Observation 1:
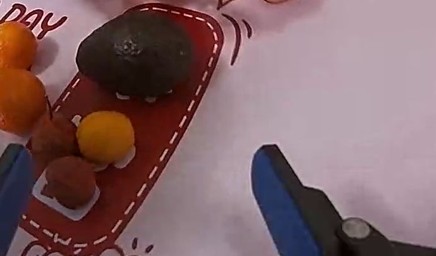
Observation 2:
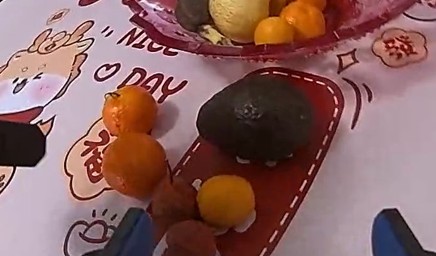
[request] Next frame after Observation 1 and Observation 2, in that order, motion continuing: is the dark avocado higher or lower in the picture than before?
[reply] lower
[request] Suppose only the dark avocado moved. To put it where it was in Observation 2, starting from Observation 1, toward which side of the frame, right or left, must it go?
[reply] right
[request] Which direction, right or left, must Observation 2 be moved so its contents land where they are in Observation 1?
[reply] left
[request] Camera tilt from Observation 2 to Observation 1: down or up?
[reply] down
